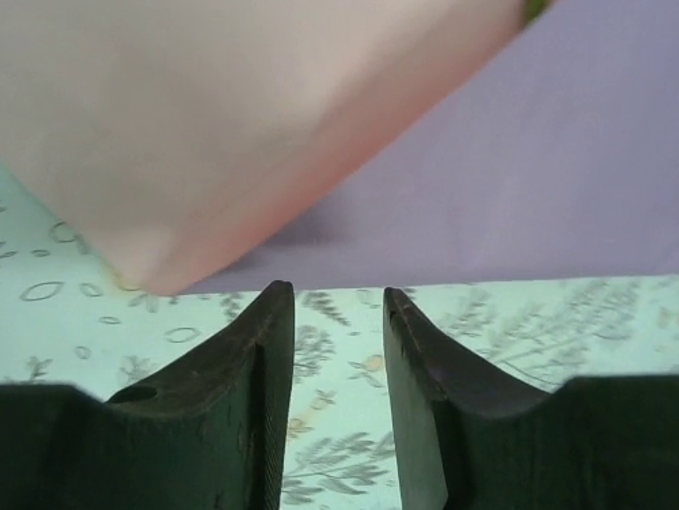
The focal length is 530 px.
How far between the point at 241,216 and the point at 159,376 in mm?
92

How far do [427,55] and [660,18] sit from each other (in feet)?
0.401

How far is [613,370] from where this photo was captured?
316mm

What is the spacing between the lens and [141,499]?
0.157 feet

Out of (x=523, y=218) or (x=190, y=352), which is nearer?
(x=190, y=352)

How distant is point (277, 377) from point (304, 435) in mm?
118

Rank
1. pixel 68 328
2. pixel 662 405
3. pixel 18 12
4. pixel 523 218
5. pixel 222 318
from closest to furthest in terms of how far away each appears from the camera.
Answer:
pixel 662 405 → pixel 18 12 → pixel 68 328 → pixel 222 318 → pixel 523 218

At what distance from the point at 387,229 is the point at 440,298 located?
4.6 cm

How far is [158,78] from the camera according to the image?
0.144m

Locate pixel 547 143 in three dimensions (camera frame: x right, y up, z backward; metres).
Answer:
(0.088, 0.047, -0.222)

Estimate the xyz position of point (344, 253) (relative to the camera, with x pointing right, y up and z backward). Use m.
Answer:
(0.002, 0.001, -0.196)

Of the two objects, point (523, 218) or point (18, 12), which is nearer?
point (18, 12)

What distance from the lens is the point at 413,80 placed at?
18.1 centimetres

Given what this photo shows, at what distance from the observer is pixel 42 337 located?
0.157m

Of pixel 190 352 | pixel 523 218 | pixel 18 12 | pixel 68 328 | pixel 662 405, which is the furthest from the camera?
pixel 523 218

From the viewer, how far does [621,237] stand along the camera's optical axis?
0.884 ft

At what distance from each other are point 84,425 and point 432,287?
0.194 m

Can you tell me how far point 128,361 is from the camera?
0.173 metres

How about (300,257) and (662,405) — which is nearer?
(662,405)

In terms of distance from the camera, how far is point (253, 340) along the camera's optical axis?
10.1 cm

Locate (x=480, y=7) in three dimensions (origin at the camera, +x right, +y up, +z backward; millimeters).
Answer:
(49, 87, -182)

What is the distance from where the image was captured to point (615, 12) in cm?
21.1

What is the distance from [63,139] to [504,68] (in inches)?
6.03
